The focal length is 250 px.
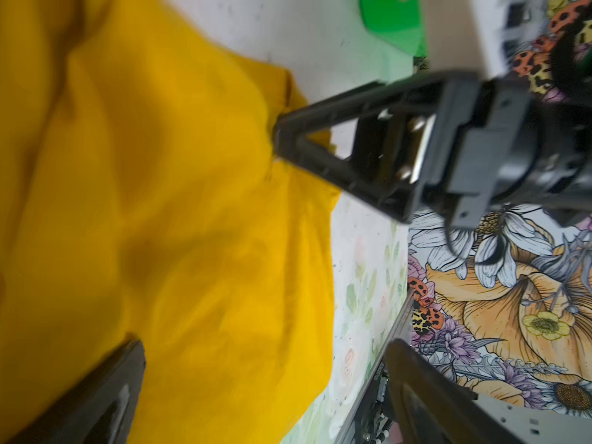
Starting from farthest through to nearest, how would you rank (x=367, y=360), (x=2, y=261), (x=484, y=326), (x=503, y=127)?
(x=484, y=326) → (x=367, y=360) → (x=503, y=127) → (x=2, y=261)

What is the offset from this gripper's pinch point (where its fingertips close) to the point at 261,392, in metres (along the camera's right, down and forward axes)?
(-0.008, 0.044, 0.051)

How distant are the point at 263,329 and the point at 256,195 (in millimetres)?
72

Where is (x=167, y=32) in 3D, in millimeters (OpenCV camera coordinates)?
(-45, -62, 80)

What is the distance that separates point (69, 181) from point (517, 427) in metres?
0.543

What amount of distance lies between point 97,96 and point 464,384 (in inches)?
35.78

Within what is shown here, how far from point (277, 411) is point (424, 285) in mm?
651

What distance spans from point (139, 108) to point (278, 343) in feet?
0.452

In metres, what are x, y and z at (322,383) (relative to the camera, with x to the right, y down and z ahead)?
(0.020, 0.125, 0.216)

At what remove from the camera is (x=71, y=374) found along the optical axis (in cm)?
6.9

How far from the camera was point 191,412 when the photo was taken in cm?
11.3

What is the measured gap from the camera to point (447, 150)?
12.1cm

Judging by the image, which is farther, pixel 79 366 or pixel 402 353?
pixel 402 353

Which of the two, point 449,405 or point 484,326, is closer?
point 449,405

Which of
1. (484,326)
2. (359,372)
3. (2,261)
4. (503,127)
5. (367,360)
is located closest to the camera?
(2,261)

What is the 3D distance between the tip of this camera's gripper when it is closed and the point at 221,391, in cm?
5.0

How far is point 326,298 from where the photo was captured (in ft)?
0.655

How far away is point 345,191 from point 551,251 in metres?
0.649

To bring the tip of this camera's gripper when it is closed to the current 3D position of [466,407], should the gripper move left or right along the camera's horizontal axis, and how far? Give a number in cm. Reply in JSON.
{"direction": "right", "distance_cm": 5.5}

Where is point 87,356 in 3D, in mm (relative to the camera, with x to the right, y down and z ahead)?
(-66, 40, 73)

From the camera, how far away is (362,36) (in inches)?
12.17

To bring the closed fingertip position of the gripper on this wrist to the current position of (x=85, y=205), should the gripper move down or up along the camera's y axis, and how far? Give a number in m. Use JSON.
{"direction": "up", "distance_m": 0.053}

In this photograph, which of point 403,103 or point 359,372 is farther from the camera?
point 359,372

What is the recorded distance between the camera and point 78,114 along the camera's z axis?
2.70 inches

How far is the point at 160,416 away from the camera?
104 millimetres

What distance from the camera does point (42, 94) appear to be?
6.4cm

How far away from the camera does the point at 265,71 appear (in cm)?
16.0
